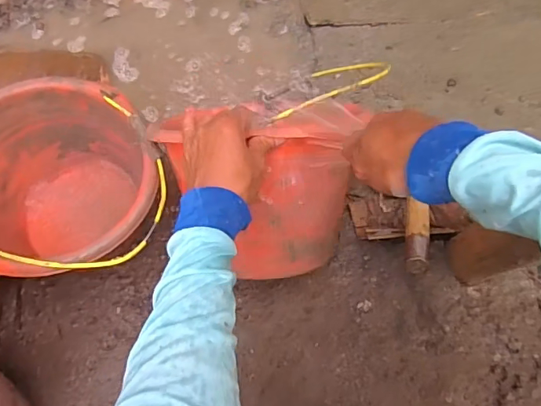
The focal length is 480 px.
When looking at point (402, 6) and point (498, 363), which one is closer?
point (498, 363)

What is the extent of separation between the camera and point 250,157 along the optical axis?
1.474 ft

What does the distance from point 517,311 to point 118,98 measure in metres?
0.615

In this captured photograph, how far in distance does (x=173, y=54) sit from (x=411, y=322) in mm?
621

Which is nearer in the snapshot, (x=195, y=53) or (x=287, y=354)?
(x=287, y=354)

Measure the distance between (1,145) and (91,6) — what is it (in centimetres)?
38.5

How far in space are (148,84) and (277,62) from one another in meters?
0.242

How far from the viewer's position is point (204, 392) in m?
0.331

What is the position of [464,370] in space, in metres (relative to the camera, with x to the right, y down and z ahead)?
(0.244, 0.209, 0.611)

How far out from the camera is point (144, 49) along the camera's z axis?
2.908 ft

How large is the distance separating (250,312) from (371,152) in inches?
15.19

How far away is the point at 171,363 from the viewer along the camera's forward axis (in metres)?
0.334

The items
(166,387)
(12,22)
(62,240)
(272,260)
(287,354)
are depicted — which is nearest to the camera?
(166,387)

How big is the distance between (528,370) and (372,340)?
0.193 meters

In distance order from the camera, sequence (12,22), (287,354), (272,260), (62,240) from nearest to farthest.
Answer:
(272,260) → (287,354) → (62,240) → (12,22)

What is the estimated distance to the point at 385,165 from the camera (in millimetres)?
351

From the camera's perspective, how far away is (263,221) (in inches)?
21.81

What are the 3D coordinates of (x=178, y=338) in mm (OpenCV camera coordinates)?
(-65, 95, 345)

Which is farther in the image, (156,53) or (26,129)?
(156,53)

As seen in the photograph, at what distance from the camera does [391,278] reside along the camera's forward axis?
2.199 ft

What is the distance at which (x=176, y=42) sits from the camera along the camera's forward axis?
0.891 metres

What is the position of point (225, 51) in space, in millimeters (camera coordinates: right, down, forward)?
(-83, -285, 878)

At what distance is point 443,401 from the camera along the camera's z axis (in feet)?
1.989
